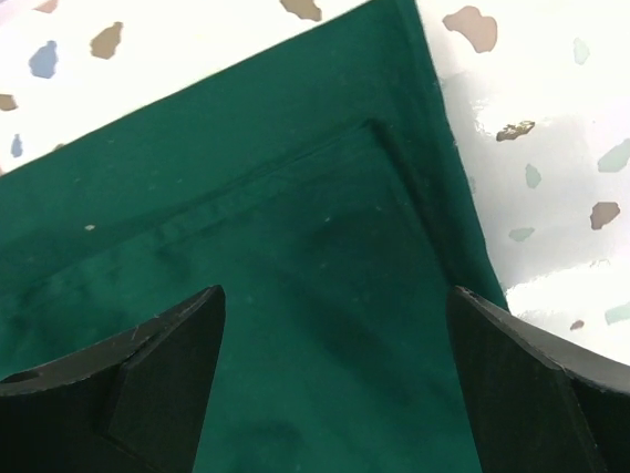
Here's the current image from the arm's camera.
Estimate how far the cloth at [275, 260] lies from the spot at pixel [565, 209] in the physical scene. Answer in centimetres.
11.3
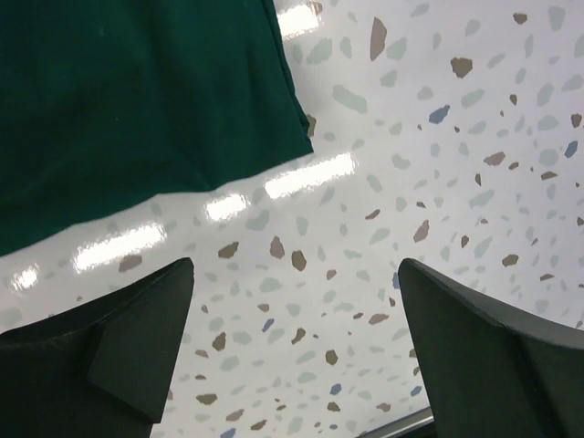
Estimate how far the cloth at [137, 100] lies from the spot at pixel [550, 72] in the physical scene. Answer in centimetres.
32.7
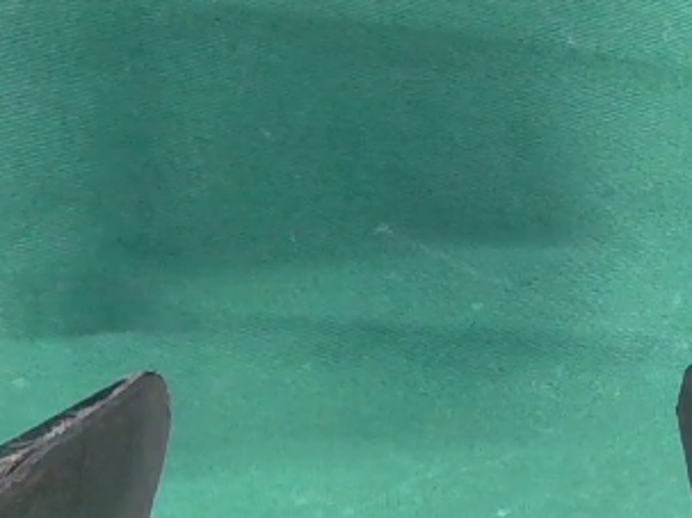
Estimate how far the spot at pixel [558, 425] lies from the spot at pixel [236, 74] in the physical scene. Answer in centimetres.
10.4
